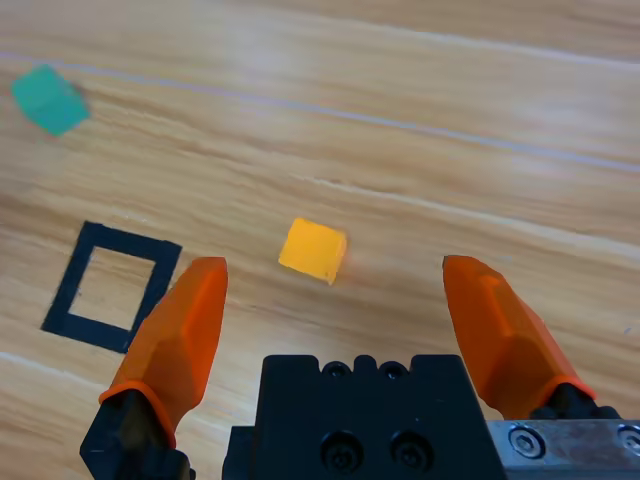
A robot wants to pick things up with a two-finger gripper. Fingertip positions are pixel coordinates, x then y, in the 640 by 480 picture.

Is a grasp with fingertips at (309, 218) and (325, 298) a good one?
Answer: Yes

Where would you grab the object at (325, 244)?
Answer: [[281, 243], [354, 270]]

